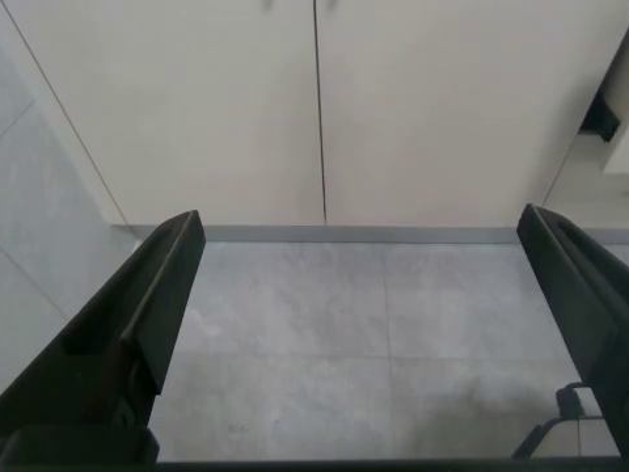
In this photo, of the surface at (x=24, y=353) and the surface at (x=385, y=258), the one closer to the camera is the surface at (x=24, y=353).
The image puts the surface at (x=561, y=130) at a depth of 67.7cm.
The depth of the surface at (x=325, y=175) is 77.4cm.
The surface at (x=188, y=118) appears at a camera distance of 69.4cm.
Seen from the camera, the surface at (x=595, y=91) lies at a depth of 62.1cm.
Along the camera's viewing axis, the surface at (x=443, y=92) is 63.7cm out.
